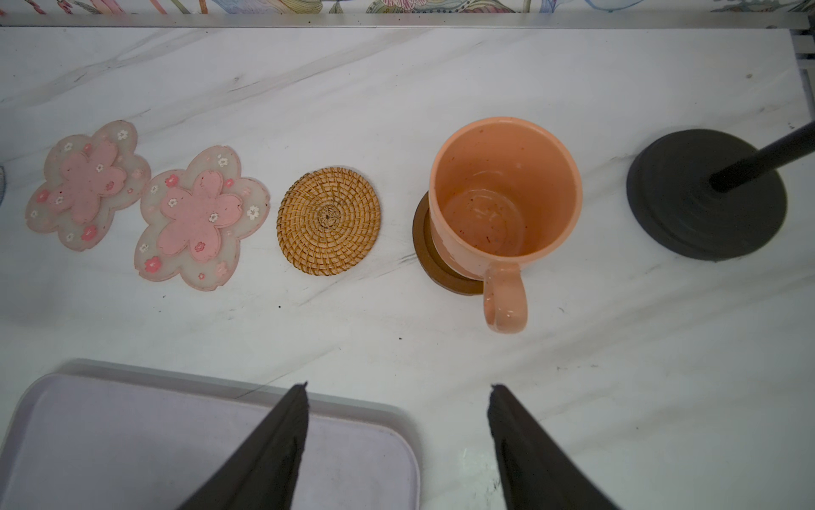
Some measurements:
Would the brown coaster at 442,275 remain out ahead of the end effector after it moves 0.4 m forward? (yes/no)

No.

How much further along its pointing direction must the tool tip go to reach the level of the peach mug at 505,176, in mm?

Along where the gripper points, the separation between its tips and the peach mug at 505,176 is 167 mm.

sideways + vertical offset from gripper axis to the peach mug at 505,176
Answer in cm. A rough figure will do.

The in-plane displacement from the gripper axis to the peach mug at 505,176 amounts to 8 cm right and 3 cm up.

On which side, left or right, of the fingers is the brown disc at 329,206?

With the gripper as reference, the brown disc at 329,206 sits to the left.

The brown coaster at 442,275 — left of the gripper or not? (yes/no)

No.

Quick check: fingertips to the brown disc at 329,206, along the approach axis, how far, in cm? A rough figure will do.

Projected onto the approach axis, the distance from the fingertips to the brown disc at 329,206 comes to 21 cm.

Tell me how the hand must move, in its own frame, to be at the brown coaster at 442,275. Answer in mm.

Using the gripper's own axes, the move from the fingertips to the brown coaster at 442,275 is 38 mm right, 48 mm down and 153 mm forward.

